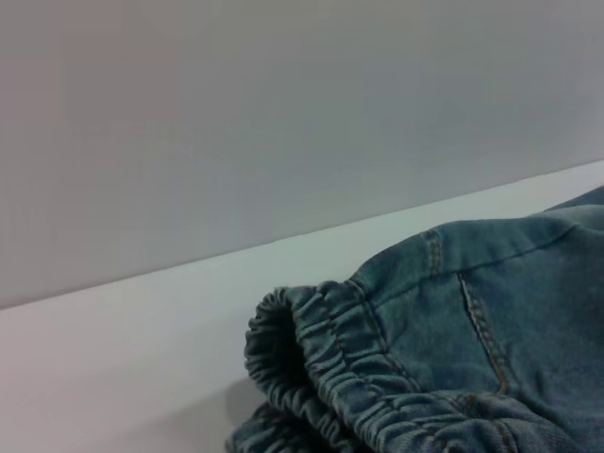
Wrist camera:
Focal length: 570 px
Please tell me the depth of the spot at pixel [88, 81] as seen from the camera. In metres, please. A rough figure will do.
About 0.30 metres from the camera.
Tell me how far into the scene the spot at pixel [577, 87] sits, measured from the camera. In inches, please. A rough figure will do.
It's 20 inches away.
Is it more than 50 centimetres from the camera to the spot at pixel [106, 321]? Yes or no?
No
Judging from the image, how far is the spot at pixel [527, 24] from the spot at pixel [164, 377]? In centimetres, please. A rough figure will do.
Looks like 36 centimetres.
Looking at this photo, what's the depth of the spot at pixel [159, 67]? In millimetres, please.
Around 317 millimetres.
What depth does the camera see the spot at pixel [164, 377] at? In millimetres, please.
Maybe 295 millimetres.
